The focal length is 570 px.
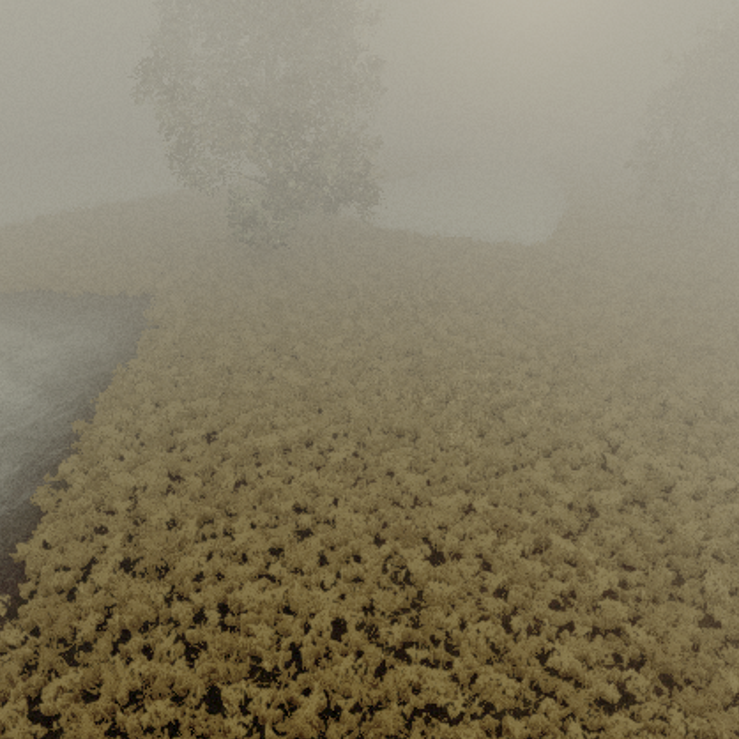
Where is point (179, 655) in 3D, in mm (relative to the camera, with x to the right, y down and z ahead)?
(-3833, 5764, 10709)

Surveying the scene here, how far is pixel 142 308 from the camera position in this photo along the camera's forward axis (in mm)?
27848

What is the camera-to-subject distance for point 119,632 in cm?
1103

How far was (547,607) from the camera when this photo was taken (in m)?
12.0

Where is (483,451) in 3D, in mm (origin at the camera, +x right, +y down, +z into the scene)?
(3385, 2532, 17112)

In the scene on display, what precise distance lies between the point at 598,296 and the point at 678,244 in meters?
11.5

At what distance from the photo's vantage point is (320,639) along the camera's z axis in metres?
10.9

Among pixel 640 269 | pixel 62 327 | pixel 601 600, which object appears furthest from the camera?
pixel 640 269

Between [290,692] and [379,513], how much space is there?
548 centimetres

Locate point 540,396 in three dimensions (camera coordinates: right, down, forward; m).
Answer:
(5.88, 1.04, 20.12)

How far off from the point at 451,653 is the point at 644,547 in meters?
5.56

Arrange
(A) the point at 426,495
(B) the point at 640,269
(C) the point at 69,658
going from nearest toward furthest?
(C) the point at 69,658 → (A) the point at 426,495 → (B) the point at 640,269

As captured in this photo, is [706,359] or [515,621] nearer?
[515,621]

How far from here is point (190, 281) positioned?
97.6ft

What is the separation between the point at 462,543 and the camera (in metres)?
13.7

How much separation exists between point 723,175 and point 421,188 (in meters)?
26.1

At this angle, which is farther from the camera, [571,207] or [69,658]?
[571,207]

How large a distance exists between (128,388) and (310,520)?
32.0ft

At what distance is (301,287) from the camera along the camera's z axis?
1189 inches

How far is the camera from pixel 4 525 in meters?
13.9

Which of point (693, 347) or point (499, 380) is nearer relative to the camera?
point (499, 380)
